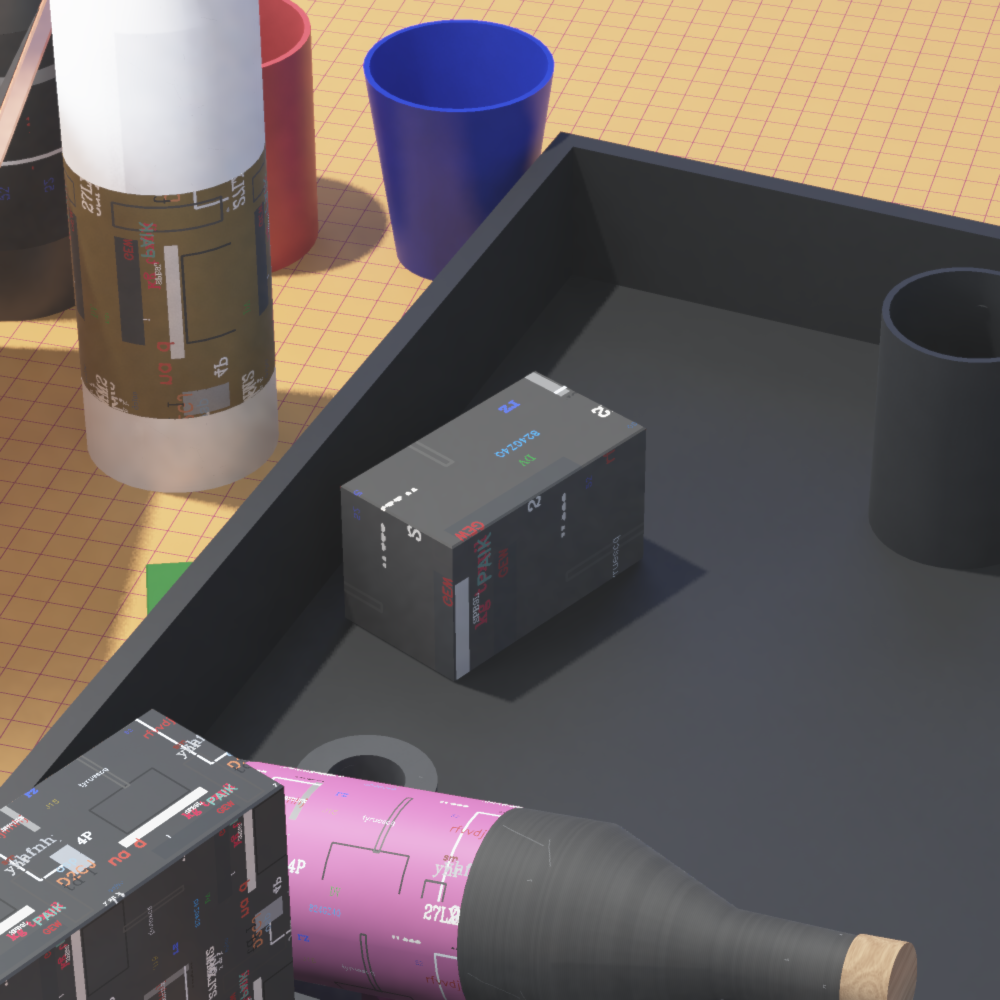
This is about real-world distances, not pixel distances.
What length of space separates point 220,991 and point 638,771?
0.340 meters

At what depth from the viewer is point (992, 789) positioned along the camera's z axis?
146.9cm

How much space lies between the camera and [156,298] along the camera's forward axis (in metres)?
1.584

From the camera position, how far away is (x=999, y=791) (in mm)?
1468

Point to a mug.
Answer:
(939, 420)

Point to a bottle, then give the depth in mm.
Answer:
(534, 909), 1266 mm

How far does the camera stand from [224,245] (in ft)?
5.181

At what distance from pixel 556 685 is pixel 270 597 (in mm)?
125

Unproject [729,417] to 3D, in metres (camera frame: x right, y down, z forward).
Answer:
(0.106, -0.038, 1.686)

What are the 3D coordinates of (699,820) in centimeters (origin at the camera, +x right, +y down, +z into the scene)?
(7.9, 12.7, 145.4)

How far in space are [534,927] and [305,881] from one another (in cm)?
9.1

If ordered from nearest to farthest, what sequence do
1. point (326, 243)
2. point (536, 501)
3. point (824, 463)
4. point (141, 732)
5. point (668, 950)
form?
point (141, 732)
point (668, 950)
point (536, 501)
point (824, 463)
point (326, 243)

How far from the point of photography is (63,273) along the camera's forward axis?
5.763 ft

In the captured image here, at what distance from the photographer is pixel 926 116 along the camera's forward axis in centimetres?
191.9

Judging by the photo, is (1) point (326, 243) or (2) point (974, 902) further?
(1) point (326, 243)

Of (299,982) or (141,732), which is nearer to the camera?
(141,732)

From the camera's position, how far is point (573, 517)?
5.060 ft

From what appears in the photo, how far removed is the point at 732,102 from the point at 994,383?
17.23 inches

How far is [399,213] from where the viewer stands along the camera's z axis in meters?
1.775
